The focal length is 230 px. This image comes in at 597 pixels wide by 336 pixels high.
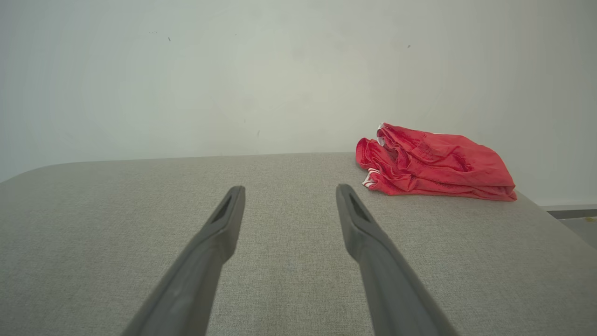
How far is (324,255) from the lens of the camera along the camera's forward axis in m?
0.252

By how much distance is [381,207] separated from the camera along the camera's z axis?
0.316 metres

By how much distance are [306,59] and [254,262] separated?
1.658ft

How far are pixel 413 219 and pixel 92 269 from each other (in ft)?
1.243

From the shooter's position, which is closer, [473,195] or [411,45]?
[473,195]

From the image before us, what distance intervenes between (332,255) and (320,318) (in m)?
0.069

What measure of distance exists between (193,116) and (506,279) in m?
0.714

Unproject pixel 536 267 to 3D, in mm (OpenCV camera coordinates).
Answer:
(248, 86, 230)

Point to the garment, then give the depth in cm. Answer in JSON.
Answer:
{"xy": [433, 163], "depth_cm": 32.8}

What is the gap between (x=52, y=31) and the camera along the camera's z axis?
0.546 meters

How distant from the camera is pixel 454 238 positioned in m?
0.268

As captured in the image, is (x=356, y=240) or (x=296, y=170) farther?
(x=296, y=170)

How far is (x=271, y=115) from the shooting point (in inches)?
24.72

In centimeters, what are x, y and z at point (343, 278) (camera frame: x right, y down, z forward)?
(4.3, 9.3, 22.8)

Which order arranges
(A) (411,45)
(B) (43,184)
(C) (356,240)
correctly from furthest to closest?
(A) (411,45), (B) (43,184), (C) (356,240)

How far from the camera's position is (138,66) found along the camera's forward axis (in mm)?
580

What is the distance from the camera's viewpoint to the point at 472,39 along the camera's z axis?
52.4 cm

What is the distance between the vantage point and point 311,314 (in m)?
0.201
